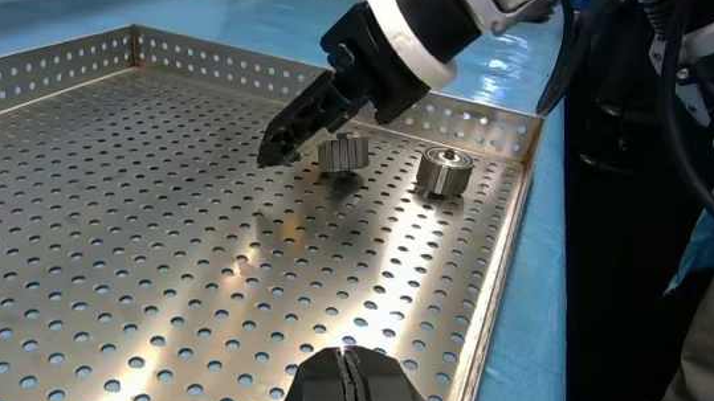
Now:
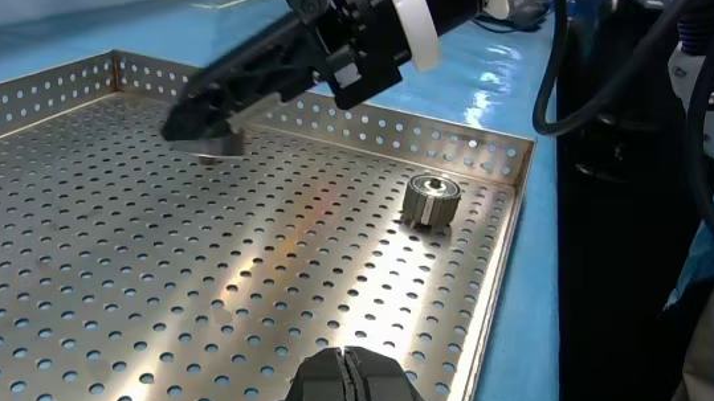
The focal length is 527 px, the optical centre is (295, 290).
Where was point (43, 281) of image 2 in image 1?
[73, 234]
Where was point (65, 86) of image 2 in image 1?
[86, 58]
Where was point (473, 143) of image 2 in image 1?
[484, 120]
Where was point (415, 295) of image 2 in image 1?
[429, 257]
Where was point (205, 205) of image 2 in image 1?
[226, 172]
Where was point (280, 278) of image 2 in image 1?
[299, 239]
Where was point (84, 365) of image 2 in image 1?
[117, 309]
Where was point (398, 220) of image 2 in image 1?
[411, 190]
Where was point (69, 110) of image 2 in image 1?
[89, 82]
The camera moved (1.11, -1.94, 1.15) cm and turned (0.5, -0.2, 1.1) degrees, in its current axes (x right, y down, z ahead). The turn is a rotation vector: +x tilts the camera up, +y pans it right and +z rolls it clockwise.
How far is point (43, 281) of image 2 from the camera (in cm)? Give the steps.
In image 1: (73, 234)
Lens distortion: small
Corrected for the turn = (73, 234) rotated by (-0.5, 0.2, -1.1) degrees = (74, 243)
Shift in y = 243 - 281 = -38 px
Pixels from centre = 243 - 290 = -47 px
Depth = (focal length * move down - pixels from centre * move ahead) / shift = (527 * (-1.94) - (-47) * 1.15) / (-38) = (-1022.38 - (-54.05)) / (-38) = -968.33 / (-38) = 25.5 cm
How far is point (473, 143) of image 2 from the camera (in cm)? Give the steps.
In image 1: (484, 120)
Lens distortion: small
Corrected for the turn = (484, 120) rotated by (-0.5, 0.2, -1.1) degrees = (482, 121)
Shift in y = 121 - 143 = -22 px
Pixels from centre = 121 - 290 = -169 px
Depth = (focal length * move down - pixels from centre * move ahead) / shift = (527 * (-1.94) - (-169) * 1.15) / (-22) = (-1022.38 - (-194.35)) / (-22) = -828.03 / (-22) = 37.6 cm
